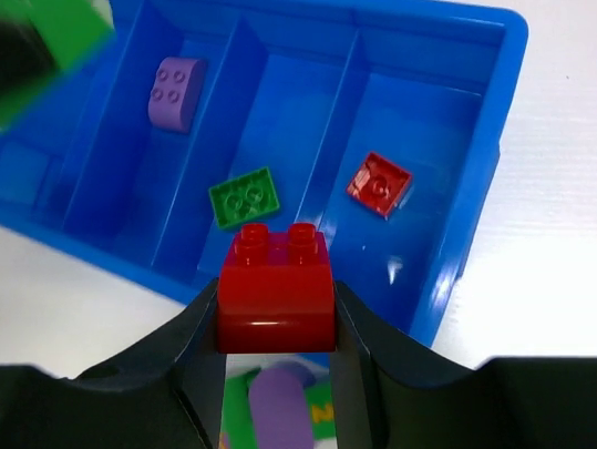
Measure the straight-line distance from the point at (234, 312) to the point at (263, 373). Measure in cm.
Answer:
18.0cm
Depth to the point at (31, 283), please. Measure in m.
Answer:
0.380m
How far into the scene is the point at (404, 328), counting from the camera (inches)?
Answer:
11.3in
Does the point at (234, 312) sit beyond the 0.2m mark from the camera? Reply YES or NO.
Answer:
NO
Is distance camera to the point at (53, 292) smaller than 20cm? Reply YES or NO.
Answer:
NO
